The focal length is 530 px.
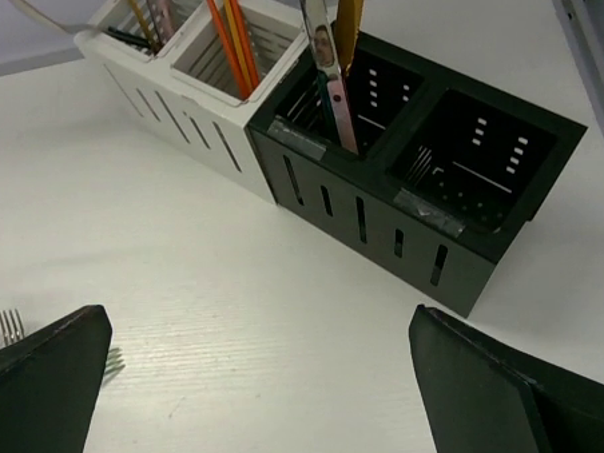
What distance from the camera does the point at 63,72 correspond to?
59.5 centimetres

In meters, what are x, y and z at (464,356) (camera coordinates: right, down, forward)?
(0.033, 0.026, 0.109)

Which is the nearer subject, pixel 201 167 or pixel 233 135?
pixel 233 135

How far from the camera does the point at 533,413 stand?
3.25 inches

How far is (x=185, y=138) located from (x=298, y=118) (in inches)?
5.26

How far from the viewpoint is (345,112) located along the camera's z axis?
39.3 cm

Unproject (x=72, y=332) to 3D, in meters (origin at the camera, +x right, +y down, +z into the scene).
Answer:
(-0.054, 0.025, 0.118)

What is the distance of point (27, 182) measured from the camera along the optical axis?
1.764ft

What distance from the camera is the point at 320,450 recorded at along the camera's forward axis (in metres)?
0.394

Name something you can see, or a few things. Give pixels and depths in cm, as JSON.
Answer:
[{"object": "white caddy", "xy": [195, 100], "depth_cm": 38.5}, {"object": "black caddy", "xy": [408, 206], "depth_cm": 32.7}, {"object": "pink-handled knife", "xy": [321, 46], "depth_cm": 36.9}]

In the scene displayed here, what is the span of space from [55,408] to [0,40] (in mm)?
638

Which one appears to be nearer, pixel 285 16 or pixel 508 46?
pixel 285 16

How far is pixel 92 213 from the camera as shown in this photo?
0.510 metres

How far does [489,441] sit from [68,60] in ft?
2.090

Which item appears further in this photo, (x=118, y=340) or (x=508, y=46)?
(x=508, y=46)

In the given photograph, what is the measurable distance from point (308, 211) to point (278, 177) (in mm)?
45

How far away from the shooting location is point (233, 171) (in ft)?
1.552

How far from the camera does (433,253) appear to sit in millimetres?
352
